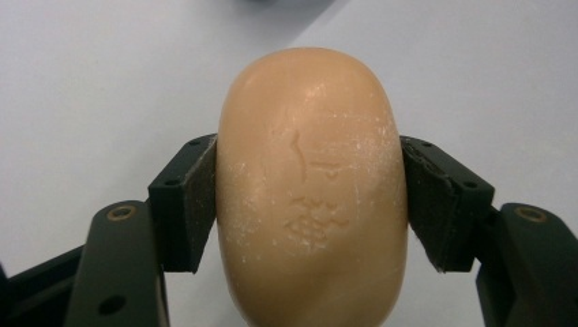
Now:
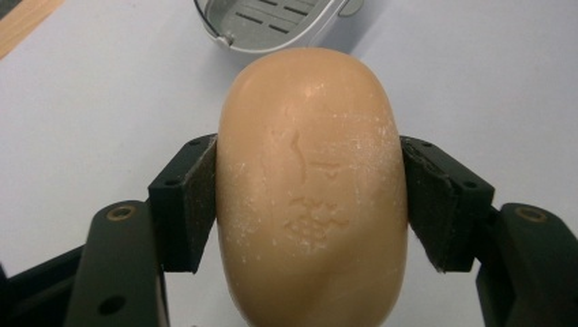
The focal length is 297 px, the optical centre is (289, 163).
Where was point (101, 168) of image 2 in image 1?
[70, 84]
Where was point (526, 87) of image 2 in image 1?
[514, 36]
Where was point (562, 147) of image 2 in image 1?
[545, 94]
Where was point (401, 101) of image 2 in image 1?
[391, 39]
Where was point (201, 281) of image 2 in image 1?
hidden
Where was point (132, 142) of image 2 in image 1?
[107, 60]
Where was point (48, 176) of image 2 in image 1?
[7, 88]
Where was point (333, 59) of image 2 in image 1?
moved
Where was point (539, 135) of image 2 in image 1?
[523, 81]
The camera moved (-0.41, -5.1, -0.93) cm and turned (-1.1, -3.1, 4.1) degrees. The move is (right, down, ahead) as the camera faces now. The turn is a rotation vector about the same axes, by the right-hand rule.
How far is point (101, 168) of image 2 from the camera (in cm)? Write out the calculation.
Same point in image 1: (70, 84)
Lens distortion: small
Corrected for the turn = (70, 84) rotated by (1.1, 3.1, -4.1) degrees = (88, 96)
Disparity in y = 96 - 168 = -72 px
Pixels from centre = 96 - 163 = -67 px
Depth = (focal length · move down - pixels from centre · move ahead) / disparity = (297 · (-5.1) - (-67) · (-0.93)) / (-72) = (-1514.7 - 62.31) / (-72) = -1577.01 / (-72) = 21.9 cm
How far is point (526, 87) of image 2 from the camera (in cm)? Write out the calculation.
Same point in image 1: (514, 36)
Lens distortion: small
Corrected for the turn = (514, 36) rotated by (1.1, 3.1, -4.1) degrees = (532, 6)
Disparity in y = 6 - 87 = -81 px
Pixels from centre = 6 - 163 = -157 px
Depth = (focal length · move down - pixels from centre · move ahead) / disparity = (297 · (-5.1) - (-157) · (-0.93)) / (-81) = (-1514.7 - 146.01) / (-81) = -1660.71 / (-81) = 20.5 cm
